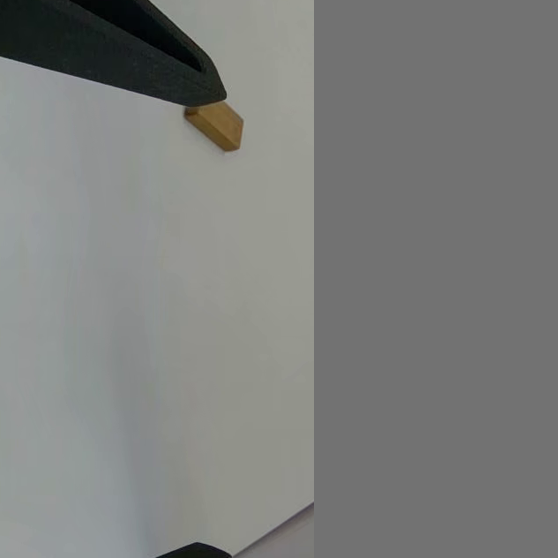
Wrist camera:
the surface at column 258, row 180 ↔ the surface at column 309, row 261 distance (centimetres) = 11.8
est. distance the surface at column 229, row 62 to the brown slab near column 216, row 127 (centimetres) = 8.4
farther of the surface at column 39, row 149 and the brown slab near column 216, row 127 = brown slab near column 216, row 127
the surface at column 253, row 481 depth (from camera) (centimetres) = 47.7
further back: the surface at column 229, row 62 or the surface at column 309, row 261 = surface at column 309, row 261
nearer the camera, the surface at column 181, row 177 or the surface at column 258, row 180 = surface at column 181, row 177
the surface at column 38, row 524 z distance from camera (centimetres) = 31.3
